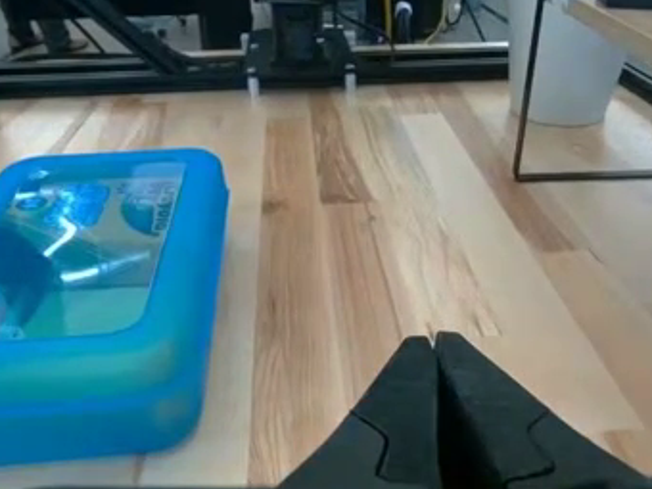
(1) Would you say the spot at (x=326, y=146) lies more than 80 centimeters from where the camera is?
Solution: No
